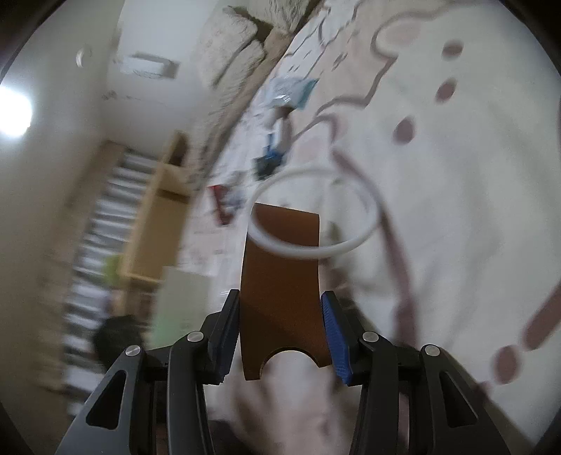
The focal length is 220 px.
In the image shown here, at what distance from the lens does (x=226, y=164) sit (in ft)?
2.307

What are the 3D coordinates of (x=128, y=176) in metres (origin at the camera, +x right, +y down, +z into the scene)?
(-1.104, -0.466, 1.224)

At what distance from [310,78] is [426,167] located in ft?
0.925

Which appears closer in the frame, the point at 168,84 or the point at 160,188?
the point at 168,84

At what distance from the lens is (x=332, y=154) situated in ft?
0.535

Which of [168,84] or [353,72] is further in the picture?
[168,84]

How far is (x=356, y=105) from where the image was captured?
15.0cm

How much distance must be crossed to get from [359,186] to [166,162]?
132.8 cm

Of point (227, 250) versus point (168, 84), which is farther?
point (168, 84)

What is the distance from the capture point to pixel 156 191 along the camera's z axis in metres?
1.232

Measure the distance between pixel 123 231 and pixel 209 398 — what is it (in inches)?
48.50

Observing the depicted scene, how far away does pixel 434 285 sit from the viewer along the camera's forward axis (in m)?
0.070

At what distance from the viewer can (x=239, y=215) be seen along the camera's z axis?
375 mm

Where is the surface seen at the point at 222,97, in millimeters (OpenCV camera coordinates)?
(-242, -587, 717)

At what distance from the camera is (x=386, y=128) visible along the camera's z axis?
0.113 meters

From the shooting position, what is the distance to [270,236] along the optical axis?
0.127 meters

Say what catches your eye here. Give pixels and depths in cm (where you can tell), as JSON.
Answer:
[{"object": "brown holder", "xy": [281, 276], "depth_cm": 11.5}, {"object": "white ring", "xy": [313, 213]}]

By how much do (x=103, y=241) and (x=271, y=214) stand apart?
141.1 cm
